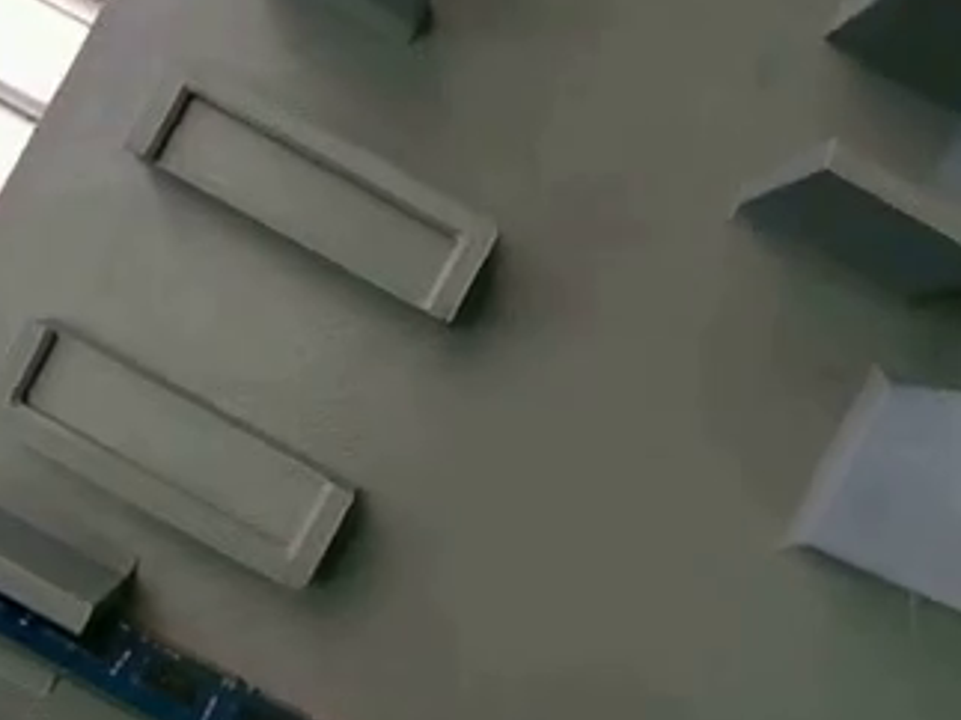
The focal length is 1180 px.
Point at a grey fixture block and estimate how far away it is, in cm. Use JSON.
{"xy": [304, 182], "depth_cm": 18.4}
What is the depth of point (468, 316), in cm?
19.4
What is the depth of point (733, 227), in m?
0.20
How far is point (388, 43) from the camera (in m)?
0.20
